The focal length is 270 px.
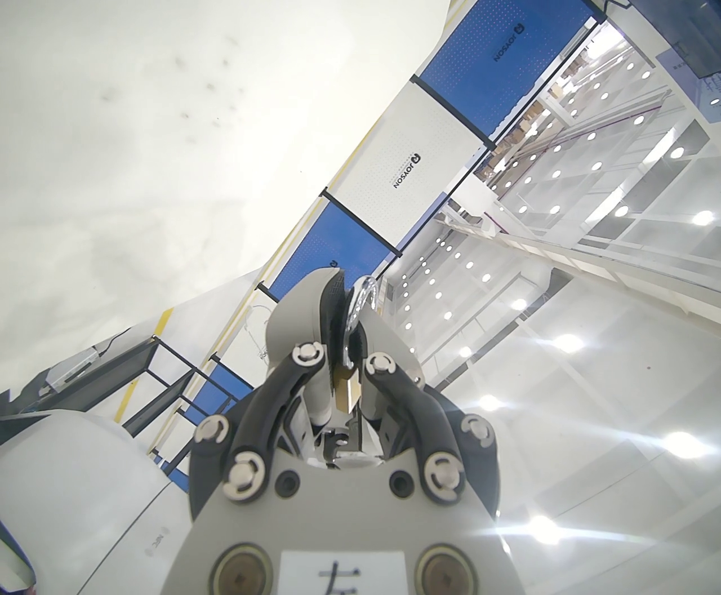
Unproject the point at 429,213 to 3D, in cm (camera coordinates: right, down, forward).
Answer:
(84.2, -89.7, 286.8)

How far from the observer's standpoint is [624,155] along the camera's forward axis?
6.84 metres

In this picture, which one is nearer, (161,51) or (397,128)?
(161,51)

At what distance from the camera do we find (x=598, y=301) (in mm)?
6415

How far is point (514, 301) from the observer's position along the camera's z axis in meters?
8.65

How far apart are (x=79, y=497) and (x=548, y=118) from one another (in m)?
14.55

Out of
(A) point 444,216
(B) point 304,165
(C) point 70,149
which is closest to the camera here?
(C) point 70,149

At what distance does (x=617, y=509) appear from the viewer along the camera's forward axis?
176.18 inches

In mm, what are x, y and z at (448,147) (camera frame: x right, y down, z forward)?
(952, -1462, 2575)

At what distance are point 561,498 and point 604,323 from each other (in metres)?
4.00

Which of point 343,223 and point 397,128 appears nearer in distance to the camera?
point 397,128

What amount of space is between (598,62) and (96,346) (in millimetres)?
15370

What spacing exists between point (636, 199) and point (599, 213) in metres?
0.88

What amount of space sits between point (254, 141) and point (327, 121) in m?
0.14

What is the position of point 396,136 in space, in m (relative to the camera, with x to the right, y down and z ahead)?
(0.461, -1.615, 2.653)

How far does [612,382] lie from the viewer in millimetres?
5423

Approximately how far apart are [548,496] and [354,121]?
8.01 metres

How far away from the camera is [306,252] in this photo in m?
3.36

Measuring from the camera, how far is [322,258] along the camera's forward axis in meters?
3.34

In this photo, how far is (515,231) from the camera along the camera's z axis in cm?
925.8

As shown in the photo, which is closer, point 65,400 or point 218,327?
point 65,400

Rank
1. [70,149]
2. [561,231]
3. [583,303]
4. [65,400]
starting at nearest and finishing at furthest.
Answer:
[70,149], [65,400], [583,303], [561,231]

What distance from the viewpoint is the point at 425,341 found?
10.44m
